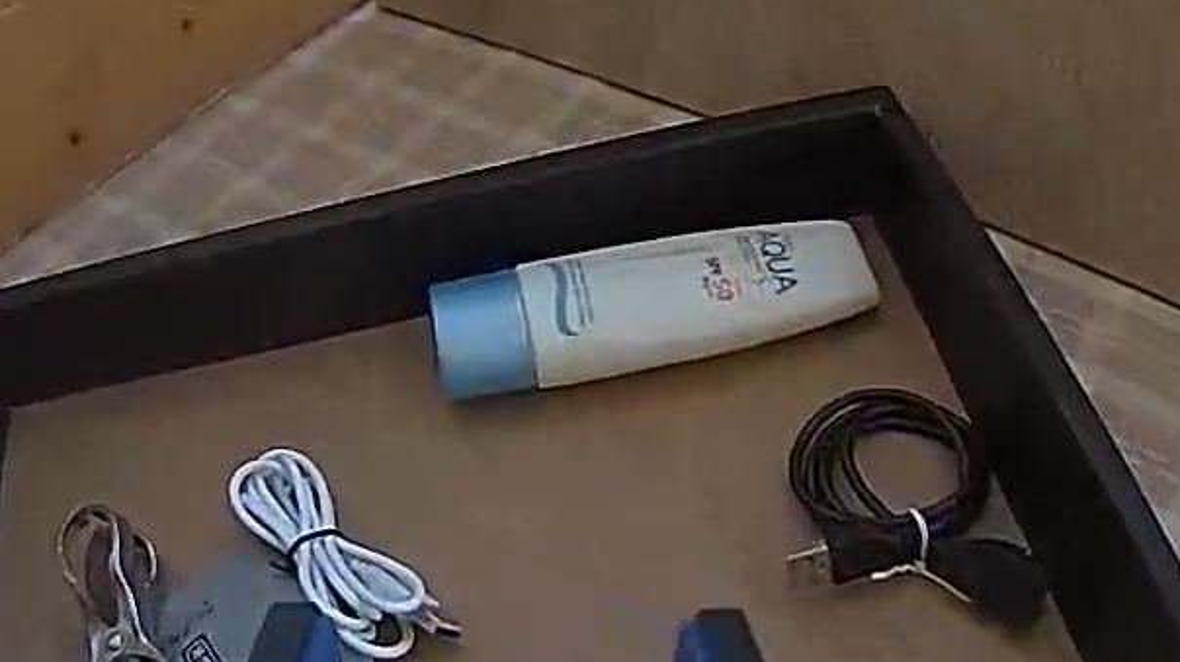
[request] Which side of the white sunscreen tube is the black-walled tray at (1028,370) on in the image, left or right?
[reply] right
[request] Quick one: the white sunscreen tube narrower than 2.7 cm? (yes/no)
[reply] no
